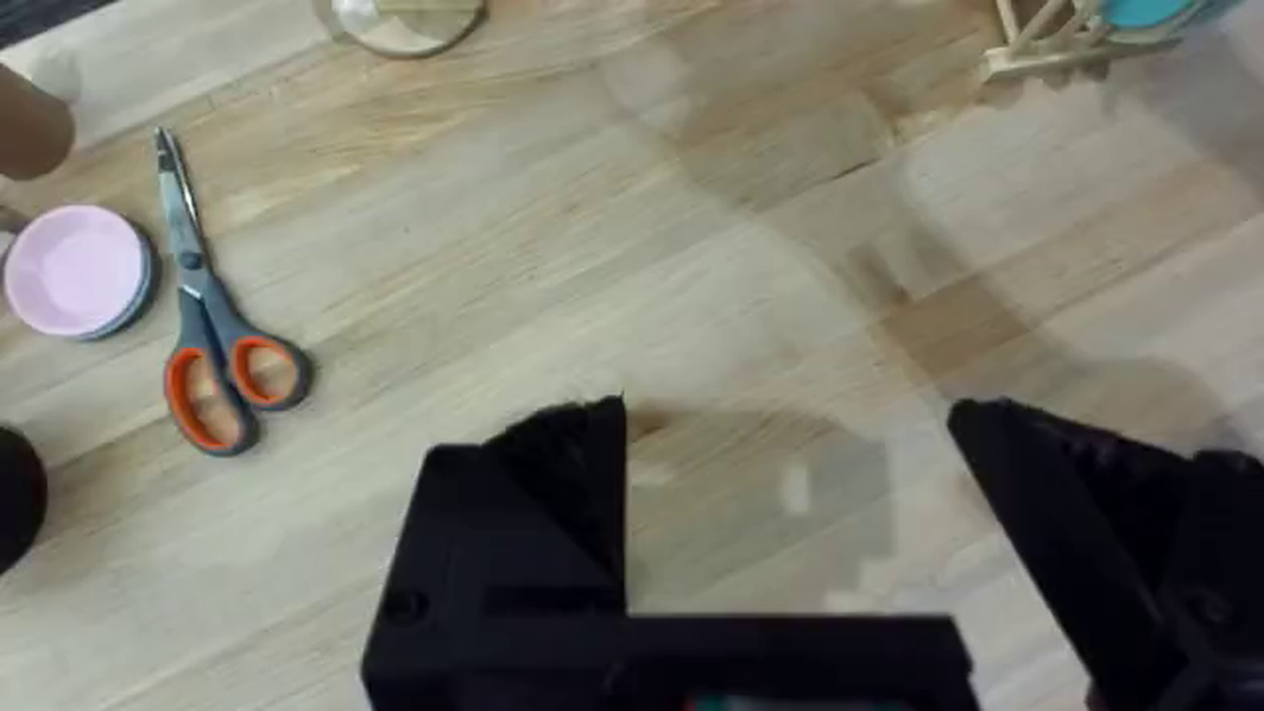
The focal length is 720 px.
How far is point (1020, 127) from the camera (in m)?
0.450
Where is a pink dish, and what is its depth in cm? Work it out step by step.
Pixel: (74, 271)
Edges: (80, 206), (80, 338)
Span in the image = 338 - 206 = 132 px
True span ≈ 8.0 cm
Depth = focal length * true span / span in the image = 720 * 8.0 / 132 = 43.6 cm
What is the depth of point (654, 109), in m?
0.455
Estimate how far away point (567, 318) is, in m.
0.432
